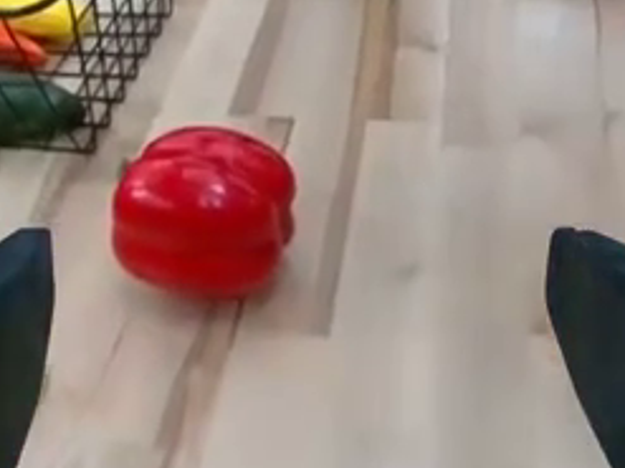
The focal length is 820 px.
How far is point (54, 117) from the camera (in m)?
0.51
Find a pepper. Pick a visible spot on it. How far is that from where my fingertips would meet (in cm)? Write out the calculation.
Where the fingertips would meet: pixel (306, 262), depth ≈ 11.0 cm
Pepper: pixel (203, 226), depth ≈ 36.7 cm
Forward = object depth − fingertip depth = 36.7 − 11.0 = 25.7 cm
Right of the fingertips ≈ -2.2 cm
Down from the fingertips ≈ 2.9 cm
Total distance = √(forward² + right² + down²) = √(25.7² + (-2.2)² + 2.9²) = 26.0 cm
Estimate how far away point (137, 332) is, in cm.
39.5
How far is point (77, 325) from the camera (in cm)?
40.3
